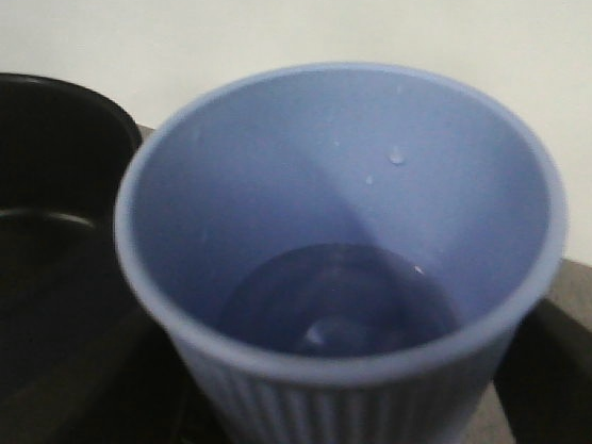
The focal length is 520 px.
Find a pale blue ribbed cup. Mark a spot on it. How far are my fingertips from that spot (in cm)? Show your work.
Where the fingertips would meet: at (347, 318), depth ≈ 11.7 cm
Pale blue ribbed cup: at (273, 166), depth ≈ 12.6 cm
Forward = object depth − fingertip depth = 12.6 − 11.7 = 0.9 cm
Right of the fingertips ≈ -1.8 cm
Down from the fingertips ≈ -3.4 cm
Straight-line distance = √(forward² + right² + down²) = √(0.9² + (-1.8)² + (-3.4)²) = 4.0 cm
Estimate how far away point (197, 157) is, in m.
0.109
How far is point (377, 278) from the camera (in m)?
0.144
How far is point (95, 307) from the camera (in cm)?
19.9
